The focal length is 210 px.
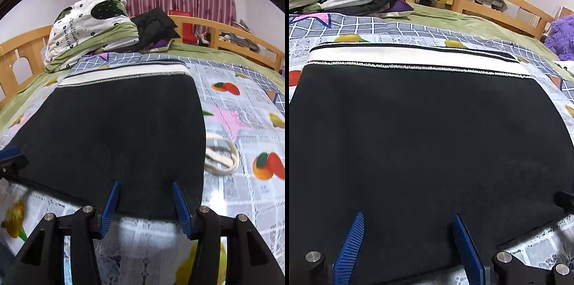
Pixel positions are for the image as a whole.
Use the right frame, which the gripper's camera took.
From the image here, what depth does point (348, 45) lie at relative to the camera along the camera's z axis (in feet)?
0.78

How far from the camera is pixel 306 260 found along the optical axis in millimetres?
61

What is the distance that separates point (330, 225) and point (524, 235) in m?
0.16

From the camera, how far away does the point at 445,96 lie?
0.715ft

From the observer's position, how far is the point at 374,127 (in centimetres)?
17.4

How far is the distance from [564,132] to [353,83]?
0.872 feet

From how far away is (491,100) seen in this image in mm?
230

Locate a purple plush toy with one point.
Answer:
(570,37)

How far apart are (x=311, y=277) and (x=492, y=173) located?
0.16 metres

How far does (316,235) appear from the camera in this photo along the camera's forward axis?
106 mm

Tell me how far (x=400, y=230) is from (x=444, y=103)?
0.13 m

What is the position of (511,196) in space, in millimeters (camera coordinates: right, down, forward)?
(71, 45, 169)

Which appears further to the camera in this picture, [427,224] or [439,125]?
[439,125]

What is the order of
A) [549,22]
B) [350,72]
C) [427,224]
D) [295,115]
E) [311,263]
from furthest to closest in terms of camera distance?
[549,22]
[350,72]
[295,115]
[427,224]
[311,263]

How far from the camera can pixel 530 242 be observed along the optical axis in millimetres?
159

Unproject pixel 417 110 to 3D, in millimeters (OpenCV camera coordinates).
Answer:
(-13, -31, 197)

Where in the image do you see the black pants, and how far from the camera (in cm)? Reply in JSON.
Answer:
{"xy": [418, 148], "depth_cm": 17.2}

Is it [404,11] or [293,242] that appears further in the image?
[404,11]

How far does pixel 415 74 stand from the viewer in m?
0.23

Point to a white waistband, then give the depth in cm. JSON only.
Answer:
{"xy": [411, 59], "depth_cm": 24.6}
